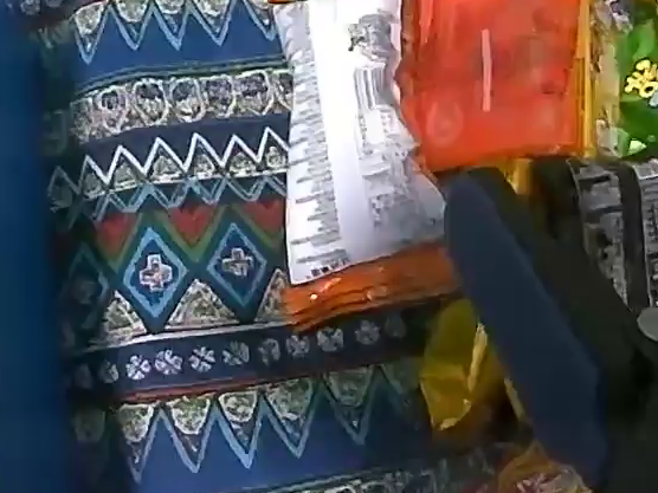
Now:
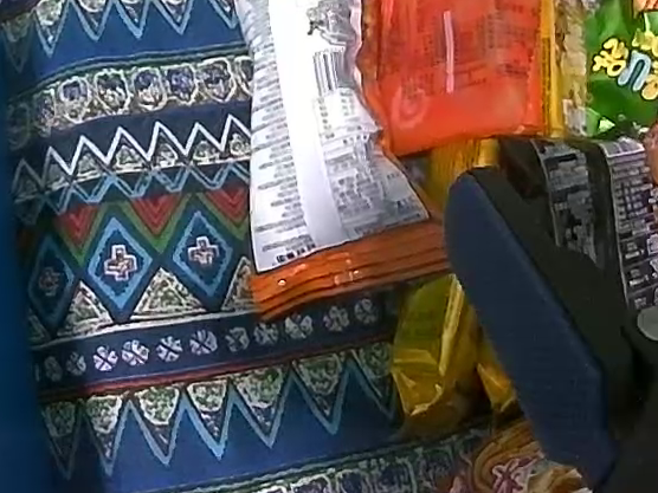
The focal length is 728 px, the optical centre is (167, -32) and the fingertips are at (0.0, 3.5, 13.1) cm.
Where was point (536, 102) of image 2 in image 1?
[571, 122]
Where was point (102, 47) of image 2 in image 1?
[141, 57]
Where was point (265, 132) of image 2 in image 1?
[303, 147]
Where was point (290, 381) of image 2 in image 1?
[320, 393]
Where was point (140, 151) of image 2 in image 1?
[177, 162]
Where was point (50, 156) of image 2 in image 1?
[87, 165]
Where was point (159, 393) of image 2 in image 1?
[190, 402]
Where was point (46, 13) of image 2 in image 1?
[85, 21]
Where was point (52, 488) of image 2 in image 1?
out of view
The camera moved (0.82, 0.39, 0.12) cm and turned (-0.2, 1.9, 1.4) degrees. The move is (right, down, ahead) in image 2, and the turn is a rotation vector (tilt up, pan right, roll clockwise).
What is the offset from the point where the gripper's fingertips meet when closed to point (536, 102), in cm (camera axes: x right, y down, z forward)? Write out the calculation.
Match in image 1: (571, 122)
Lens distortion: too large to triangulate
Estimated depth ≈ 26.2 cm
Right of the camera ≈ 14.8 cm
Down from the camera ≈ 5.4 cm
From the fingertips = (right, down, depth) − fingertips = (14.8, 5.4, 26.2) − (0.0, 3.5, 13.1) = (14.8, 1.9, 13.1) cm
Between the fingers? no
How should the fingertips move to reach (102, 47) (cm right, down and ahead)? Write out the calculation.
Match in image 1: (141, 57)
Lens distortion: small
Without the rotation = (141, 57) rotated by (0.2, -1.9, -1.4) degrees = (119, 55)
Disparity in x = 119 − 102 = 17 px
Pixels from centre = 119 − 167 = -48 px
Depth = (focal length × move right − pixels from centre × move ahead) / disparity = (728 × 0.82 − (-48) × 0.12) / 17 = (596.96 − (-5.76)) / 17 = 602.72 / 17 = 35.5 cm
Right of the camera = (x − centre x) × depth / focal length = (102 − 167) × 35.5 / 728 = -3.2 cm
Down from the camera = (y − centre y) × depth / focal length = (47 − (-32)) × 35.5 / 728 = 3.9 cm
From the fingertips = (right, down, depth) − fingertips = (-3.2, 3.9, 35.5) − (0.0, 3.5, 13.1) = (-3.2, 0.4, 22.4) cm
Between the fingers? no
